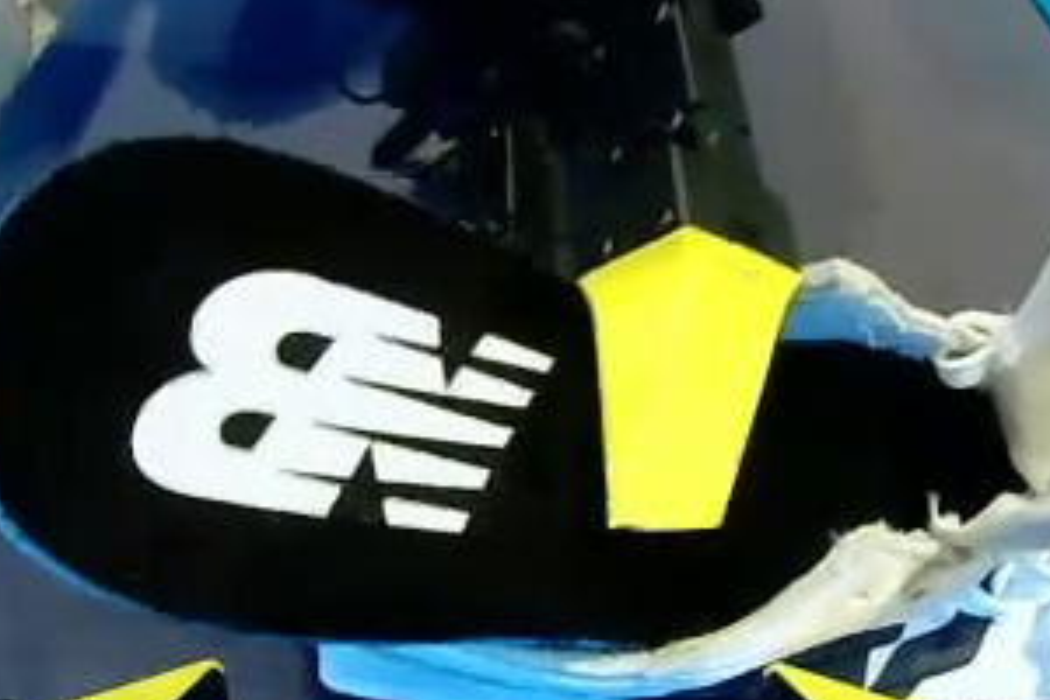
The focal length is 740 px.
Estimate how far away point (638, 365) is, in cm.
10.0
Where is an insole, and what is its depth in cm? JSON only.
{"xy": [264, 397], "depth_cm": 7.7}
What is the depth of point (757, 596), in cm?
11.8
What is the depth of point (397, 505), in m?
0.085
